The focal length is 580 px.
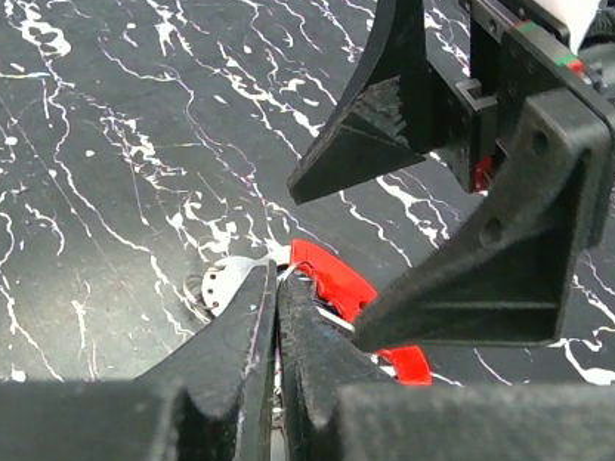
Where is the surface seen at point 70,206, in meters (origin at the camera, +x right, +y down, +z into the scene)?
(-0.143, -0.015, 0.343)

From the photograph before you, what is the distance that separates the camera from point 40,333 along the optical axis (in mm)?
302

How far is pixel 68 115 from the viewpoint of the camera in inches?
14.80

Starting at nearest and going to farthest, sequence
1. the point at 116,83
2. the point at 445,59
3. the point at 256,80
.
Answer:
the point at 116,83 → the point at 256,80 → the point at 445,59

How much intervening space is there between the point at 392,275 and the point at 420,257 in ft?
0.09

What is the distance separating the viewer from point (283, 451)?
30.4cm

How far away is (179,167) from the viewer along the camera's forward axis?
0.38 meters

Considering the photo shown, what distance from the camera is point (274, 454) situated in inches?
11.88

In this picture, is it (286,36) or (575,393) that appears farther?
(286,36)

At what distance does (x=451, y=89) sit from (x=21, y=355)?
0.814 feet

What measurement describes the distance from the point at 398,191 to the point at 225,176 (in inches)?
4.81

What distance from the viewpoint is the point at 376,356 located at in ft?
1.12

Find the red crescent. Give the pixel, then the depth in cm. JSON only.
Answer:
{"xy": [331, 275], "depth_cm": 36.0}

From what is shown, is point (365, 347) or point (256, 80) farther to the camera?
point (256, 80)

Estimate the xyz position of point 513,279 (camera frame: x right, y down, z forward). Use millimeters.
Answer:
(71, 17, 202)

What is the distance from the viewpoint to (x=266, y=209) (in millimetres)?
377

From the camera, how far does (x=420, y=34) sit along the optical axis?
251 millimetres

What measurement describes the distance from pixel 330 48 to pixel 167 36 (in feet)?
0.43
